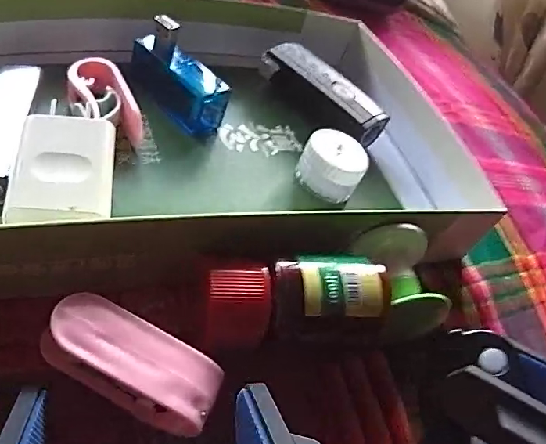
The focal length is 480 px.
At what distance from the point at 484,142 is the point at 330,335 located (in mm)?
248

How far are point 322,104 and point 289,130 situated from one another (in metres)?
0.021

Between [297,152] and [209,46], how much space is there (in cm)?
8.0

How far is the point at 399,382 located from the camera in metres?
0.162

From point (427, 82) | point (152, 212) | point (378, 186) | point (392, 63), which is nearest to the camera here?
point (152, 212)

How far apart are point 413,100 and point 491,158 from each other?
0.335 ft

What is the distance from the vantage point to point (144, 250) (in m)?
0.128

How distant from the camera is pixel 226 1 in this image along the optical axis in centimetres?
23.3

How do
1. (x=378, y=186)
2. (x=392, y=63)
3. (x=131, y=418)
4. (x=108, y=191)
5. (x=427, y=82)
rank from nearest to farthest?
(x=131, y=418)
(x=108, y=191)
(x=378, y=186)
(x=392, y=63)
(x=427, y=82)

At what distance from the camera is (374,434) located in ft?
0.476

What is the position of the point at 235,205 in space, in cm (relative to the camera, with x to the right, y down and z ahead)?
(-1.4, -0.6, 18.5)

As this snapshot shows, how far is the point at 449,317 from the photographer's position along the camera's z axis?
0.629ft

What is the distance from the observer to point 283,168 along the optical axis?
21.0cm

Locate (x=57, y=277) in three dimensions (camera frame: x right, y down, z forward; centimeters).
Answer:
(-6.0, 1.5, 12.5)

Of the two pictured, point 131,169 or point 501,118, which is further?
point 501,118

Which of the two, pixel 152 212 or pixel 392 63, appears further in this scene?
pixel 392 63

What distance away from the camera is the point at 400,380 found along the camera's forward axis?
163 millimetres

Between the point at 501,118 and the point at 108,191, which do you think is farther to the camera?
the point at 501,118

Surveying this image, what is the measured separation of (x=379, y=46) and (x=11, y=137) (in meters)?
0.201

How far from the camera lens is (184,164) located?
0.622ft

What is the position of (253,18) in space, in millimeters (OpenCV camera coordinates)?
(-5, -110, 246)

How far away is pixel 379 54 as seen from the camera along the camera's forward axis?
26.2 centimetres
